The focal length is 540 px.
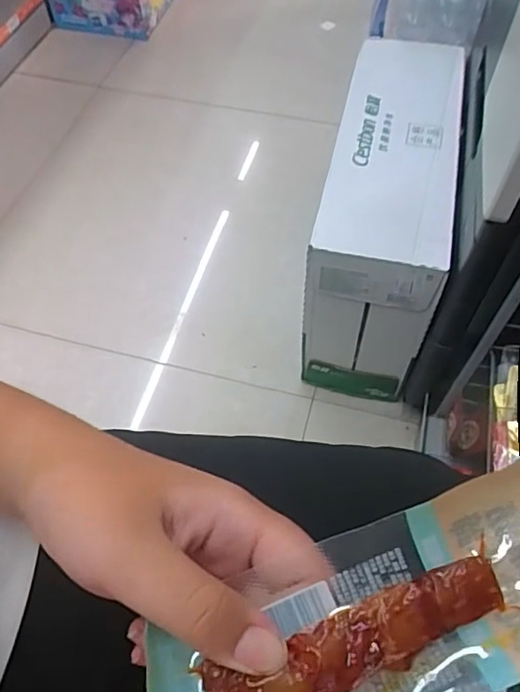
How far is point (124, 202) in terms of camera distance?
53.86 inches

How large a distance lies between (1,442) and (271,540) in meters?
0.12

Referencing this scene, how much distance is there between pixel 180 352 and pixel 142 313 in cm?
12.7

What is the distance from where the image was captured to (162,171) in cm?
141.3

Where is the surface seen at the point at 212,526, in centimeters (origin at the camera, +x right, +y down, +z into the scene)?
(-1.8, 6.8, 20.5)

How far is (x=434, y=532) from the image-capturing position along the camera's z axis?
20.2 centimetres

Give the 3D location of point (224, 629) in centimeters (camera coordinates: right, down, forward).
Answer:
(-1.1, 9.1, 17.4)

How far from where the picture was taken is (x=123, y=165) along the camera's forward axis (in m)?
1.45

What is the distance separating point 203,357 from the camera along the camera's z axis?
1.07 meters

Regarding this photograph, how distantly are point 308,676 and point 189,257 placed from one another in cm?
108.6

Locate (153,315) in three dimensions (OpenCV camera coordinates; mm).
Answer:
(-217, -62, 1112)

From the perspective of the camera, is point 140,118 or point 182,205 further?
point 140,118

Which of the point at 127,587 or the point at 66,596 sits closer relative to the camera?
the point at 127,587

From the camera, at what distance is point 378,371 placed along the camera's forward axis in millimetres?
924

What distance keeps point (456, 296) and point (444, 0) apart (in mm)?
608

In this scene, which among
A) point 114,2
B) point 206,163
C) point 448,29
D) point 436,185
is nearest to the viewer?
point 436,185

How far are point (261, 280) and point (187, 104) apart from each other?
2.240ft

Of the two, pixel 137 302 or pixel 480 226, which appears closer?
pixel 480 226

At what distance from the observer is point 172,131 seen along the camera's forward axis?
1.49 meters

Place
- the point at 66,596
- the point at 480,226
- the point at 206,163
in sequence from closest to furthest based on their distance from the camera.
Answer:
the point at 66,596, the point at 480,226, the point at 206,163

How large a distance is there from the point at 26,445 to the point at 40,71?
1.69 metres

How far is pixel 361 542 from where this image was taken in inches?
7.81

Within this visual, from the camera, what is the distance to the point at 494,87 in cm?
70.5
